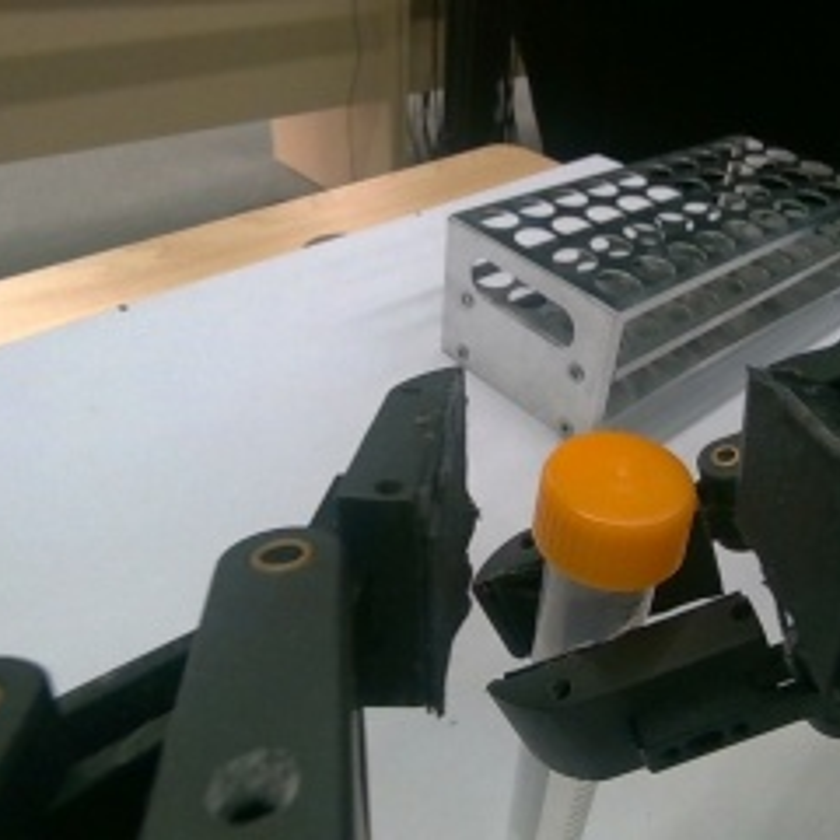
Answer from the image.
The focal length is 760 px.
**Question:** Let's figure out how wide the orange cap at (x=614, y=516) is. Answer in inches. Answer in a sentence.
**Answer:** Side to side, the width of the orange cap at (x=614, y=516) is about 0.8 in.

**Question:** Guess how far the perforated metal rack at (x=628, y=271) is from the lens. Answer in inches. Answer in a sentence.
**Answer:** The perforated metal rack at (x=628, y=271) lies at roughly 12.5 in from the camera.

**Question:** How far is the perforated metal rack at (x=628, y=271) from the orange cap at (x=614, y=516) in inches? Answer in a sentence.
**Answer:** Between the perforated metal rack at (x=628, y=271) and the orange cap at (x=614, y=516), the distance is 9.2 in.

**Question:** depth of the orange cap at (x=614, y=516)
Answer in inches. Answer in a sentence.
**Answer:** The distance between the lens and the orange cap at (x=614, y=516) is 3.8 in.

